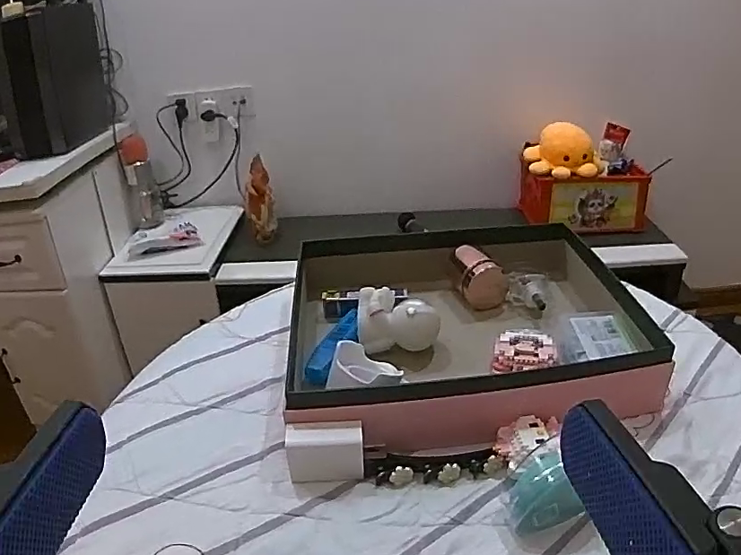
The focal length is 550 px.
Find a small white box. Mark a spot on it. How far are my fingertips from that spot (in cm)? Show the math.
Where the fingertips would meet: at (326, 389), depth ≈ 13.1 cm
Small white box: at (318, 449), depth ≈ 32.8 cm
Ahead = object depth − fingertip depth = 32.8 − 13.1 = 19.7 cm
Right of the fingertips ≈ -0.5 cm
Down from the fingertips ≈ 9.2 cm
Total distance = √(ahead² + right² + down²) = √(19.7² + (-0.5)² + 9.2²) = 21.7 cm
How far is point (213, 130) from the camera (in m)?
1.49
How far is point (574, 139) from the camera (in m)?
1.24
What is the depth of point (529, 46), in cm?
134.0
